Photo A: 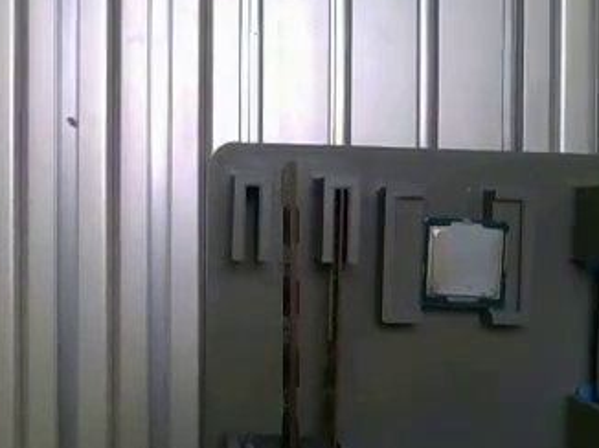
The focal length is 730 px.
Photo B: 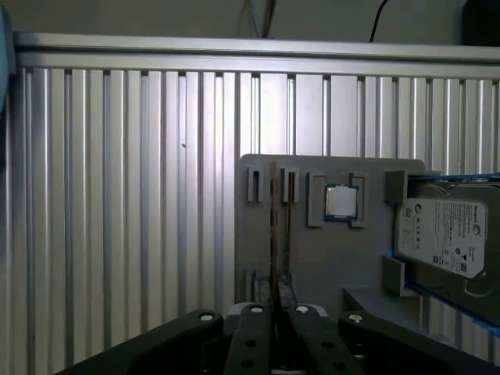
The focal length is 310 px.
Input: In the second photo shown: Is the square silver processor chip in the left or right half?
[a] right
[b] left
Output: [a] right
